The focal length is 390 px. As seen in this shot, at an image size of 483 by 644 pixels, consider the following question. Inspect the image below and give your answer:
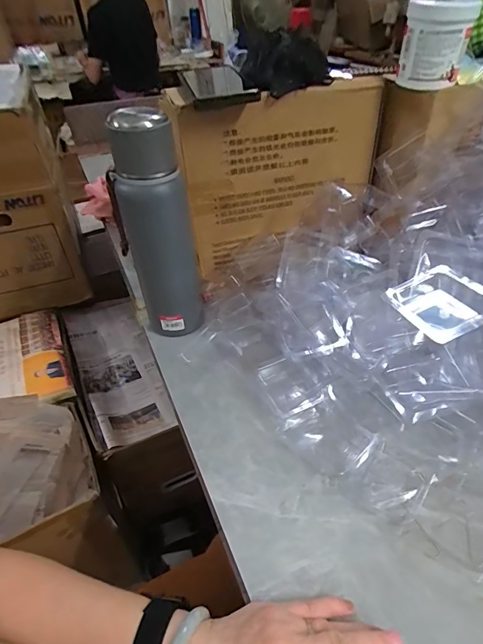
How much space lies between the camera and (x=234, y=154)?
1.795ft

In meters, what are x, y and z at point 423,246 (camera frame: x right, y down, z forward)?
(0.209, -0.084, 0.447)

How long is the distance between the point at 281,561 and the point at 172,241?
380 millimetres

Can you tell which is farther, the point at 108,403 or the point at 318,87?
the point at 108,403

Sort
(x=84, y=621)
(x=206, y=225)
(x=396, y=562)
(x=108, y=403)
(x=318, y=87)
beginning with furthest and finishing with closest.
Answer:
(x=108, y=403) > (x=206, y=225) > (x=318, y=87) > (x=396, y=562) > (x=84, y=621)

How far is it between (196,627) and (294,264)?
0.429m

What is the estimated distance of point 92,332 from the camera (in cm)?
120.5

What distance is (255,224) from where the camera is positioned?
0.618 metres

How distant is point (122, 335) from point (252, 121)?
2.685 feet

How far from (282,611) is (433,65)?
0.610m

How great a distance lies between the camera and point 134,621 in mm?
287

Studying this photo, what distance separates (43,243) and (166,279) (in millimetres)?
701

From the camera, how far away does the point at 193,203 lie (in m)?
0.571

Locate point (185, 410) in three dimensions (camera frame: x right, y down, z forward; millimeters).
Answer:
(-69, 112, 479)

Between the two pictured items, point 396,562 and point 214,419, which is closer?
point 396,562

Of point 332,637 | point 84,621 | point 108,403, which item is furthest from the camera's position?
point 108,403

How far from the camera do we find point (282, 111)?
1.747ft

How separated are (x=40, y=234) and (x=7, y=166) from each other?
16.9 centimetres

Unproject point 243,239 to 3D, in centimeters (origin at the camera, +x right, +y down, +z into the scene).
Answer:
(0.5, -12.6, 62.7)

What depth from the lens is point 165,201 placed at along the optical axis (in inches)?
18.45

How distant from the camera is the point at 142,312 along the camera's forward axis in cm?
64.9

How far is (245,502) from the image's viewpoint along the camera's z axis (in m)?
0.375
